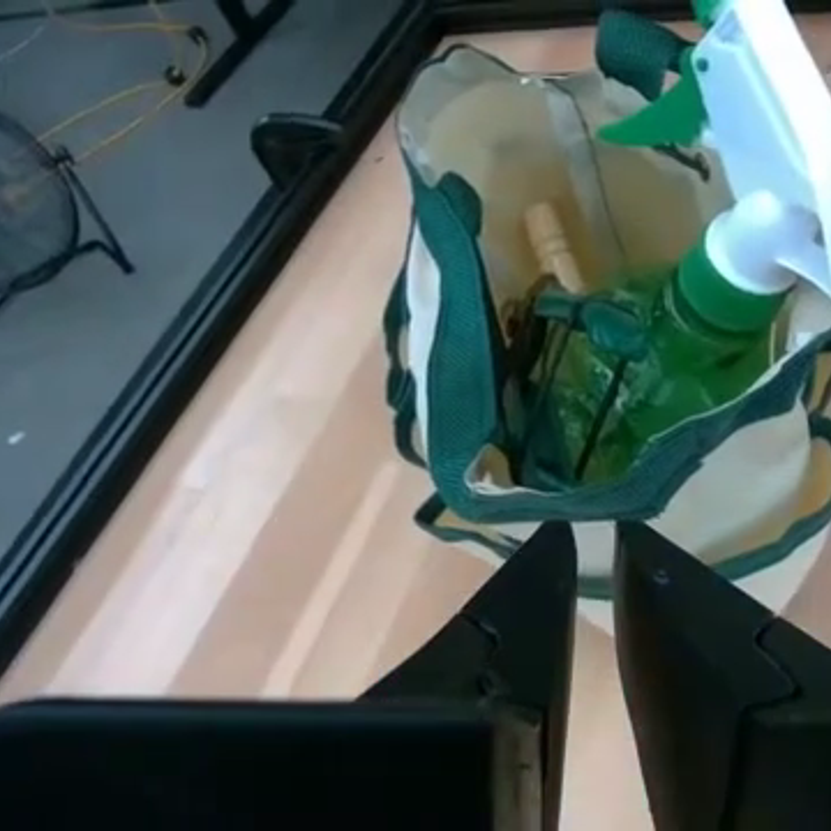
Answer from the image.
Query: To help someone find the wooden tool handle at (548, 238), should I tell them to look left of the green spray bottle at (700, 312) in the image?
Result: yes
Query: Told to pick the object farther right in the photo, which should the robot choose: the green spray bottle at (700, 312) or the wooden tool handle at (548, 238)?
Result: the green spray bottle
